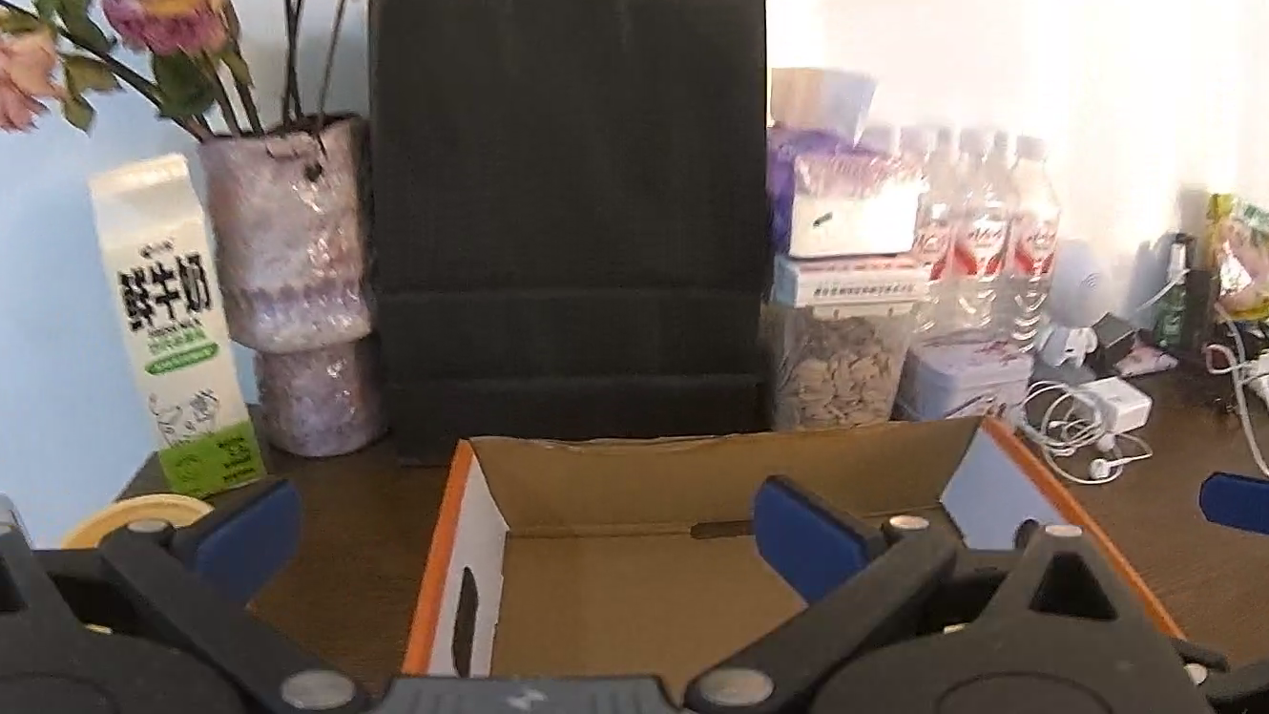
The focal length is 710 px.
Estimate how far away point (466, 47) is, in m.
0.42
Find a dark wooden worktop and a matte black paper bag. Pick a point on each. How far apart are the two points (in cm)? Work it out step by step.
Dark wooden worktop: pixel (344, 577), depth ≈ 39.0 cm
Matte black paper bag: pixel (569, 205), depth ≈ 45.0 cm
Gap across the image ≈ 26.1 cm
Depth gap = 45.0 - 39.0 = 6.0 cm
Total distance = √(gap across the image² + depth gap²) = √(26.1² + 6.0²) = 26.8 cm
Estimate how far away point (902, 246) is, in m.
0.43
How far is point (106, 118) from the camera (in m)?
0.54
